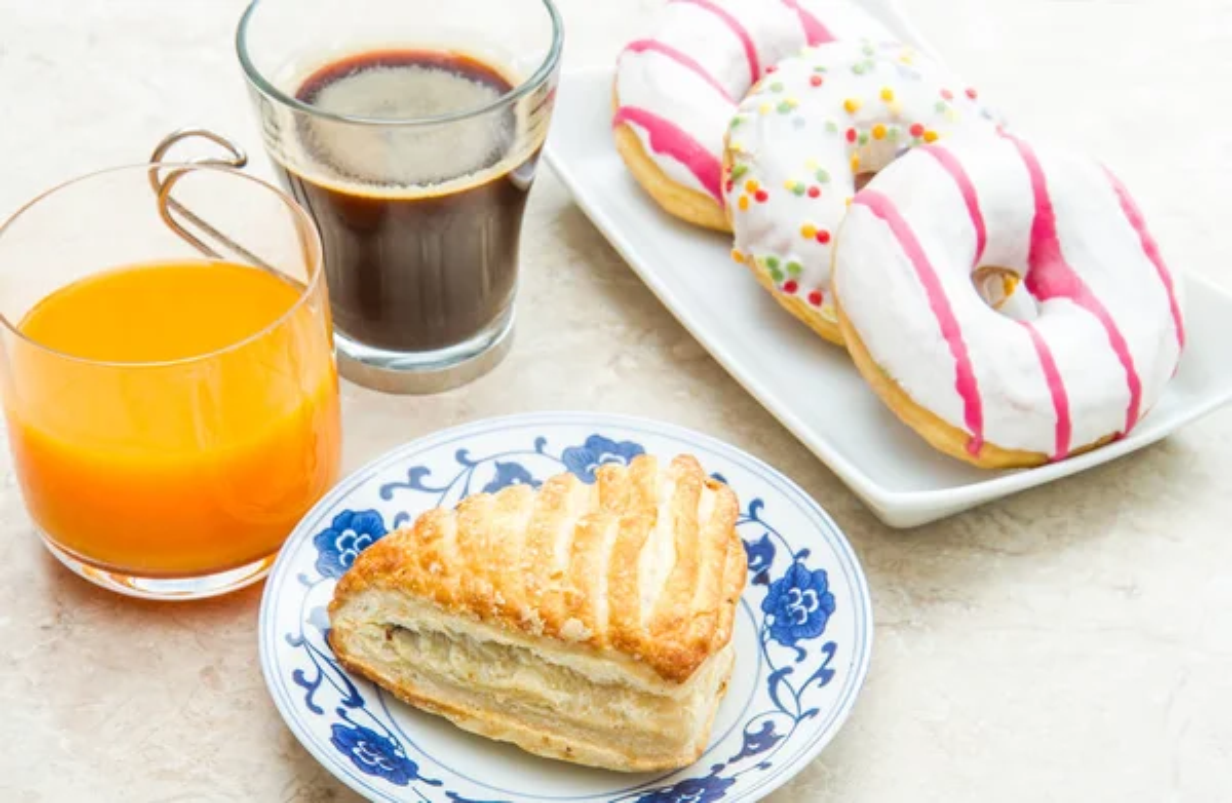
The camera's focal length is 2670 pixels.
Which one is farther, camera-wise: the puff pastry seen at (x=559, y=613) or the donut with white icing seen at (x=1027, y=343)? the donut with white icing
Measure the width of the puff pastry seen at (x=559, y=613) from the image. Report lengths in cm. 6.3 cm
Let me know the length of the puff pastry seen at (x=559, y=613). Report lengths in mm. 90 mm
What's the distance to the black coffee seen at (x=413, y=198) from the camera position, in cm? 67.4 cm
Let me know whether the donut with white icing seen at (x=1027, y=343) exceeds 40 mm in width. yes
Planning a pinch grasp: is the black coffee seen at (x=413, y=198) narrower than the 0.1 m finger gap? yes
